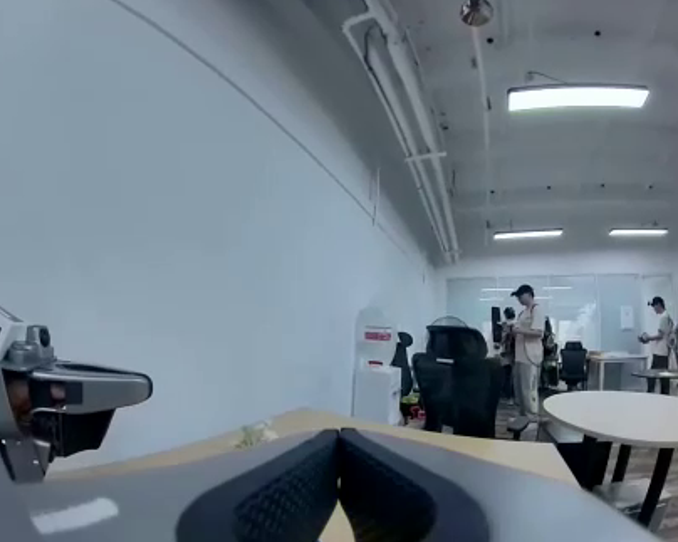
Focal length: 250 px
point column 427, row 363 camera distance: 122 cm
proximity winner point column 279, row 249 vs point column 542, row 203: point column 279, row 249
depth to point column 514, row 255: 458 cm
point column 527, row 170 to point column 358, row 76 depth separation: 127 cm
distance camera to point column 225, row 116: 96 cm
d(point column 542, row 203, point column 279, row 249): 490 cm
